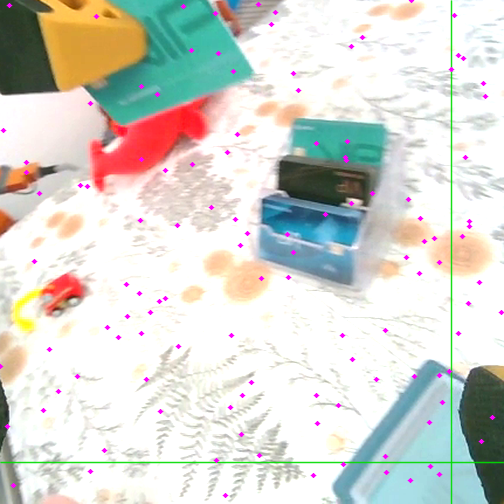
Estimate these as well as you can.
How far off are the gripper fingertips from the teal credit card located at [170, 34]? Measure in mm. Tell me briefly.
142 mm.
